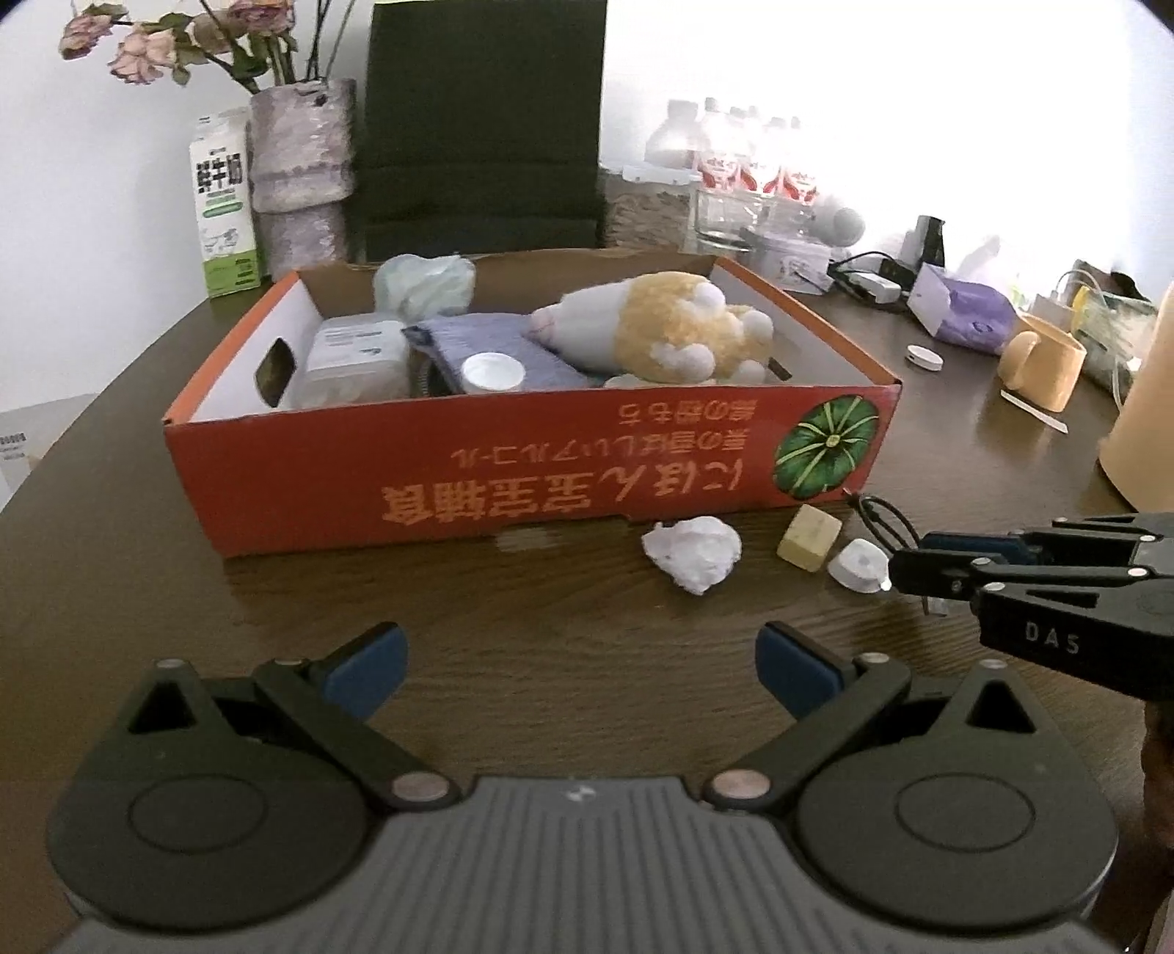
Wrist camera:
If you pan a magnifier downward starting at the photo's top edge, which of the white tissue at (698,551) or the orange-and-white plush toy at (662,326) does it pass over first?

the orange-and-white plush toy

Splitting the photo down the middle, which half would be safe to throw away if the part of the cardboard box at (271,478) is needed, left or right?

right

